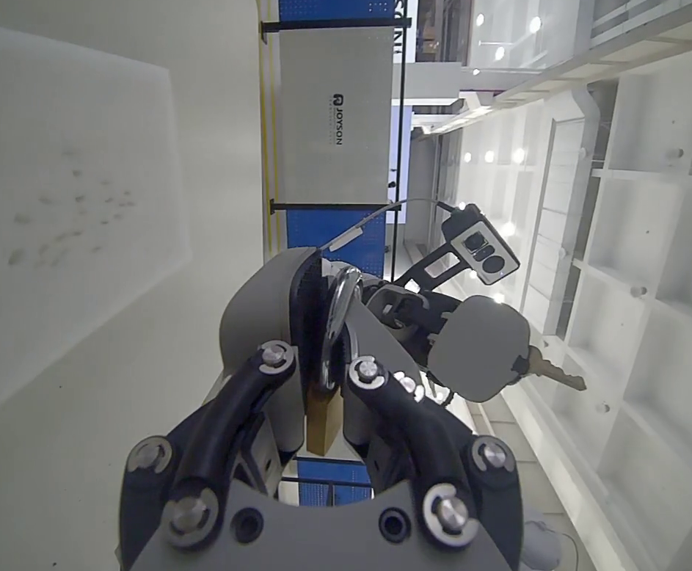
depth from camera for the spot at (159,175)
0.33 metres

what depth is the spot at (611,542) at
4.07 metres

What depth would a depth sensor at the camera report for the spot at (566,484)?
5.05 metres

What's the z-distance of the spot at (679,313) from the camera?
3.63 metres

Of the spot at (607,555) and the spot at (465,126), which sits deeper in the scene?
the spot at (465,126)

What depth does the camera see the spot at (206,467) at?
0.06 metres

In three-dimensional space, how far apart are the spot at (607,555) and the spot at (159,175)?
6.29 metres

